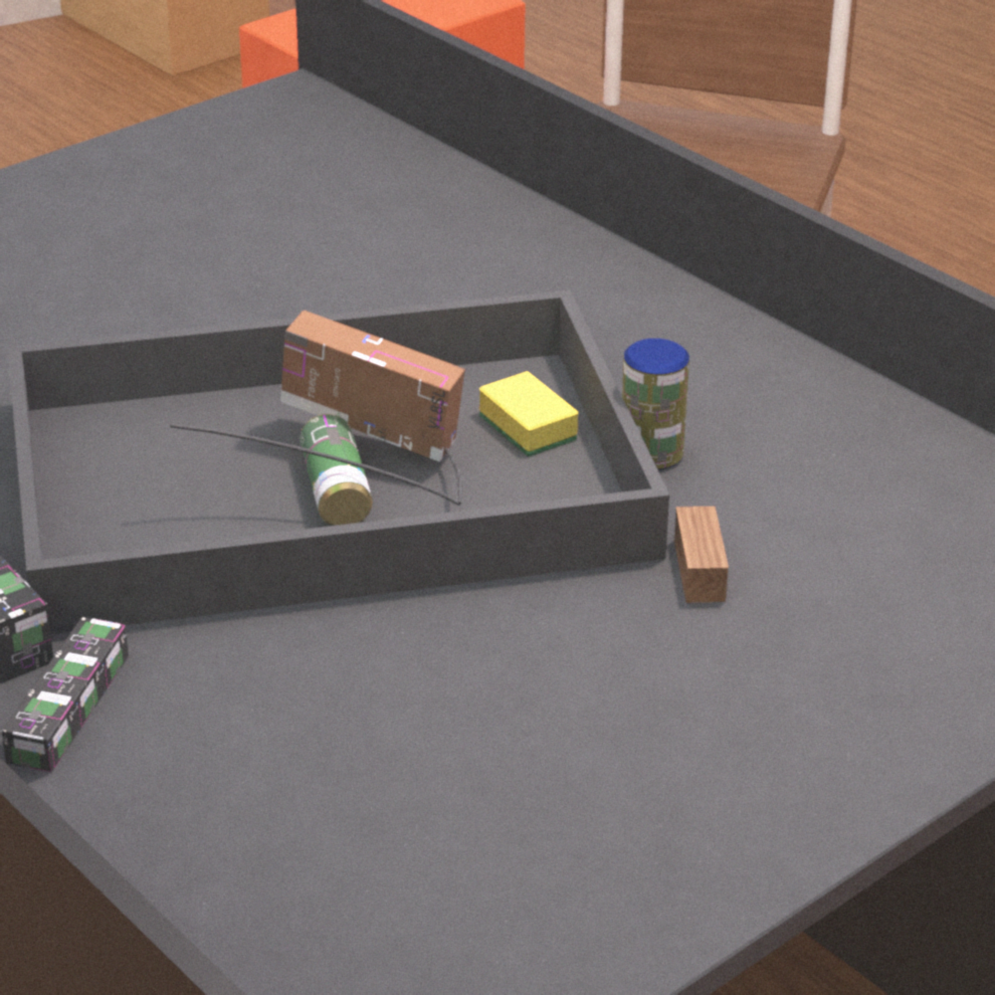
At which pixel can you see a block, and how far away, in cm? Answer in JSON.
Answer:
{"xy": [700, 554], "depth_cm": 219.5}

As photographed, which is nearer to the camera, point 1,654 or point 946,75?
point 1,654

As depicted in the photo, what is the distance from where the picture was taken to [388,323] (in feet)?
8.190

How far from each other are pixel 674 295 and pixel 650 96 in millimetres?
2541

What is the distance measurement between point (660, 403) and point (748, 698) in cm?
37.4

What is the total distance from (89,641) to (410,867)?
0.385m

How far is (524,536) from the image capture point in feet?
7.238

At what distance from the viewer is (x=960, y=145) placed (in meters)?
4.942

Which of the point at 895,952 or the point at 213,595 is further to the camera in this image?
the point at 895,952

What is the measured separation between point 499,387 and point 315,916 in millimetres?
749

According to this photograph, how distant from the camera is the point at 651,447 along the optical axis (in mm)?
2363

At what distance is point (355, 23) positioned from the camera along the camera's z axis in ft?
10.016

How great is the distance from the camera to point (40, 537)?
2.232 m

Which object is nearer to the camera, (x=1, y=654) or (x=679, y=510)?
(x=1, y=654)

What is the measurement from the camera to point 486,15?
415.7cm

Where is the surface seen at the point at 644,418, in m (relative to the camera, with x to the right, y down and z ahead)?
(0.147, -0.079, 2.345)

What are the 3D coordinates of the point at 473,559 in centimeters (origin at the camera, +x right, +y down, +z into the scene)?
(-2.3, 5.9, 220.8)

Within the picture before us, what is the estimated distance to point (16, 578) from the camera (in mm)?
2111
